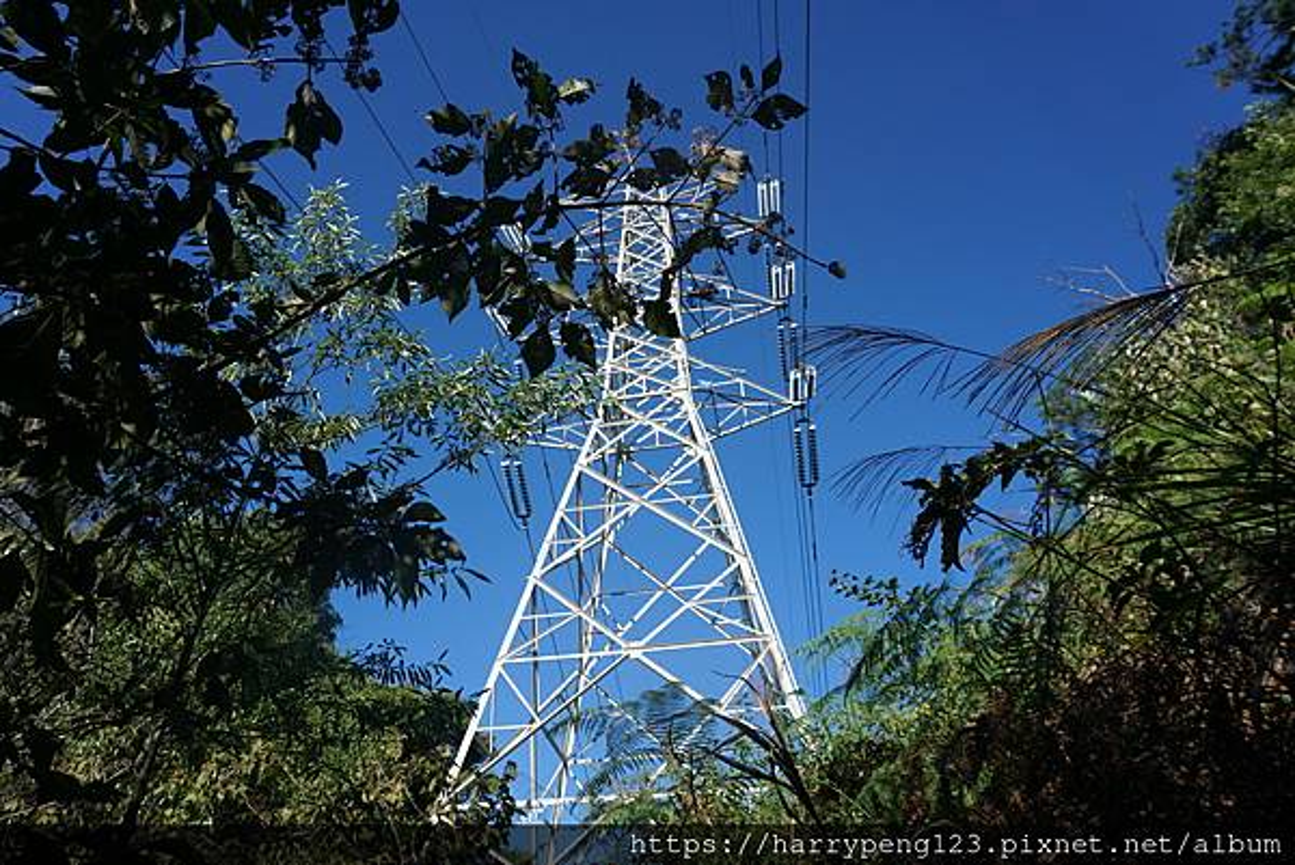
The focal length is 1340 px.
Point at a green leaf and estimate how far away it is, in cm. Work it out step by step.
Pixel: (309, 121)
Opposite edges: (307, 80), (314, 167)
Size in the image = sqrt((314 - 307)^2 + (167 - 80)^2) = 87 px
Actual size ≈ 8.0 cm
Distance = focal length * actual size / size in the image = 1340 * 8.0 / 87 = 123.2 cm
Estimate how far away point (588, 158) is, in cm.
128.1
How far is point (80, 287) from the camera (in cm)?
102.4
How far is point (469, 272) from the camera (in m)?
1.25
